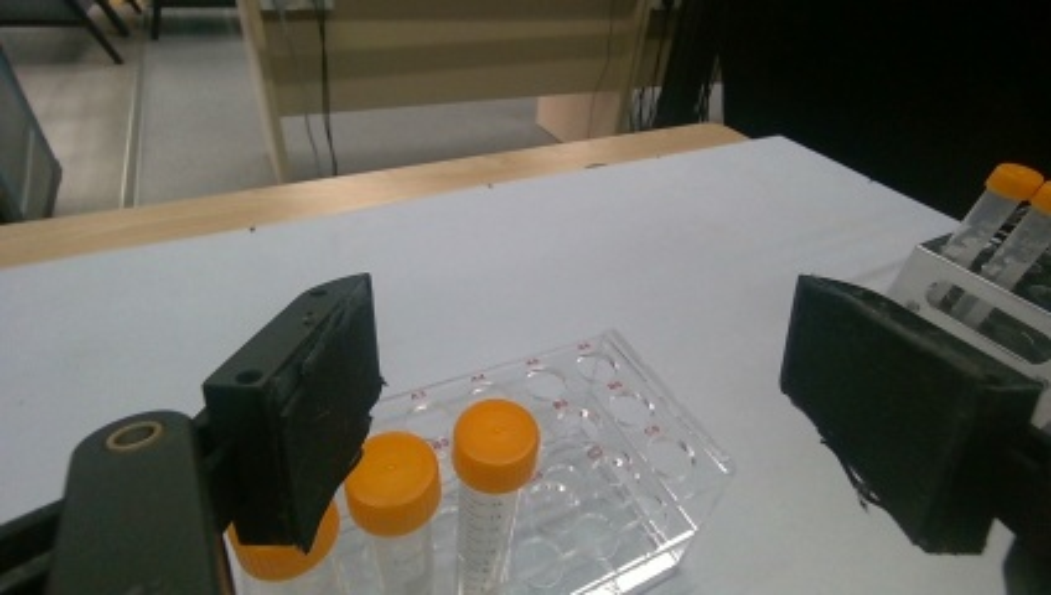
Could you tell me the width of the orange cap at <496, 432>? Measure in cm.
1.9 cm
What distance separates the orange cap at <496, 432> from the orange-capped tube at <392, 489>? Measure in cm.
2.7 cm
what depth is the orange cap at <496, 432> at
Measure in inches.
5.1 in
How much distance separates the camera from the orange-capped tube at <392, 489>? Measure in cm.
11.7 cm
